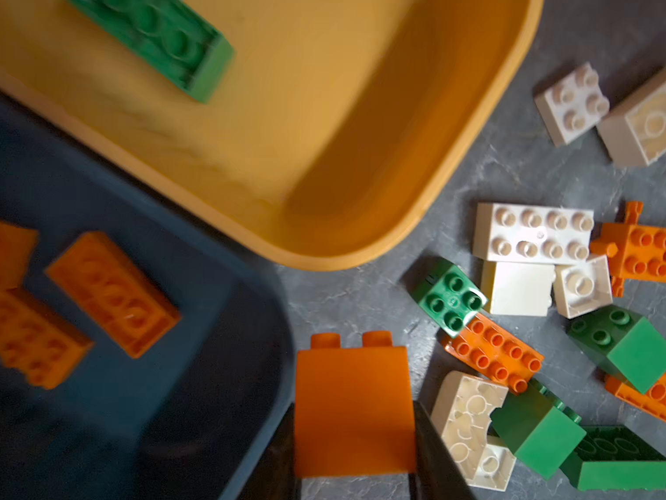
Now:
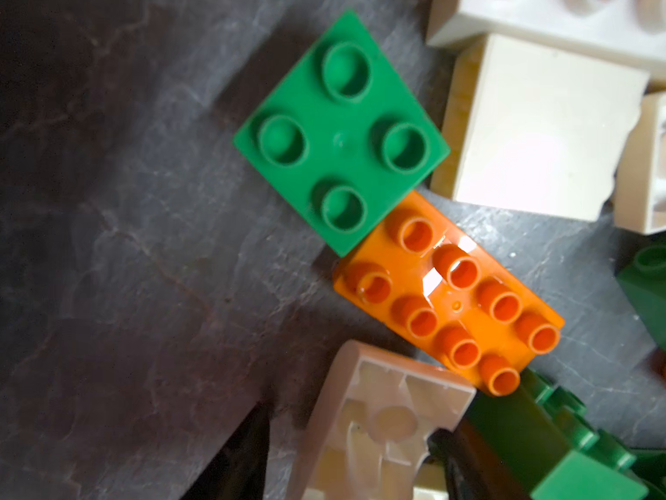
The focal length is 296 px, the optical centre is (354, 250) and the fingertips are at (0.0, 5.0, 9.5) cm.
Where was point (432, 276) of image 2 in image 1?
[484, 341]
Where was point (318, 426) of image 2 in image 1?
[442, 411]
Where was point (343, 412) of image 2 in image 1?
[455, 403]
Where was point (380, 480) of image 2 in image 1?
[472, 433]
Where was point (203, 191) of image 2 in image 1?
[390, 314]
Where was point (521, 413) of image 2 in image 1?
[529, 400]
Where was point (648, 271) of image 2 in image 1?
[577, 332]
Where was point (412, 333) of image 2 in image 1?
[478, 366]
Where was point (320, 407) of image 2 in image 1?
[440, 402]
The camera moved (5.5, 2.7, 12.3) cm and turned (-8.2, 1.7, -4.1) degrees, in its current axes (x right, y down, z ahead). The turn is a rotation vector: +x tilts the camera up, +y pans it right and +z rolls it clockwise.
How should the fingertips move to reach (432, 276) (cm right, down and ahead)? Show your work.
Match in image 1: (484, 341)
Lens distortion: small, but non-square pixels can throw off triangulation
Estimated depth ≈ 8.0 cm
Right of the camera = (x − centre x) × depth / focal length = (432 − 354) × 8.0 / 296 = 2.1 cm
Down from the camera = (y − centre y) × depth / focal length = (276 − 250) × 8.0 / 296 = 0.7 cm
From the fingertips = (right, down, depth) − fingertips = (2.1, 0.7, 8.0) − (0.0, 5.0, 9.5) = (2.1, -4.3, -1.5) cm
Would closing now pinch that exact spot? no
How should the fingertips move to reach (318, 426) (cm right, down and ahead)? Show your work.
Match in image 1: (442, 411)
Lens distortion: small
Without the rotation = (442, 411) rotated by (8.2, -1.7, 4.1) degrees = (418, 364)
Parallax in x = 418 − 318 = 100 px
Pixels from centre = 418 − 354 = 64 px
Depth = (focal length × move right − pixels from centre × move ahead) / parallax = (296 × 5.5 − 64 × 12.3) / 100 = (1628 − 787.2) / 100 = 840.8 / 100 = 8.4 cm
Right of the camera ≈ -1.0 cm
Down from the camera ≈ 4.7 cm
From the fingertips = (right, down, depth) − fingertips = (-1.0, 4.7, 8.4) − (0.0, 5.0, 9.5) = (-1.0, -0.3, -1.1) cm
Would closing now pinch that exact spot? yes
